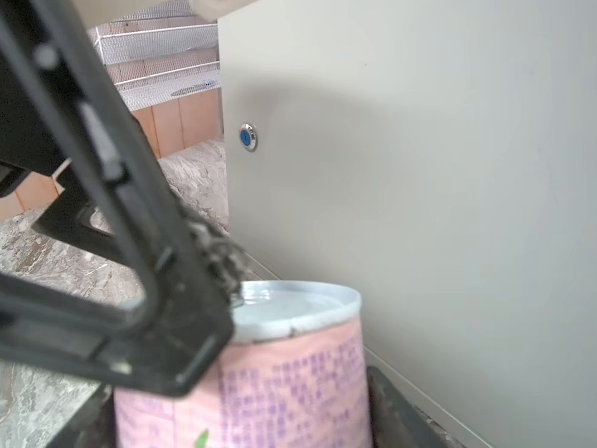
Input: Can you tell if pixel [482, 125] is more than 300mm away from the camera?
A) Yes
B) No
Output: B
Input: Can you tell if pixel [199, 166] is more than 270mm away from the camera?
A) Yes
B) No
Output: A
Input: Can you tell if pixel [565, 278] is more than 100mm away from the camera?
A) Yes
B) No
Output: A
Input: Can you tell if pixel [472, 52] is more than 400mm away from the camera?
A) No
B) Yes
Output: A
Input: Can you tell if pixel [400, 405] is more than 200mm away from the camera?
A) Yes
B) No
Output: B
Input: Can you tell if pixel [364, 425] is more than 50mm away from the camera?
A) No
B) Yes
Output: B
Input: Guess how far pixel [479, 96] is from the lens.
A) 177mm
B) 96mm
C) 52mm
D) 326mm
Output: A
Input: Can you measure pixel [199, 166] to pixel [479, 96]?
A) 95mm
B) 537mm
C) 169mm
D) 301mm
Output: B
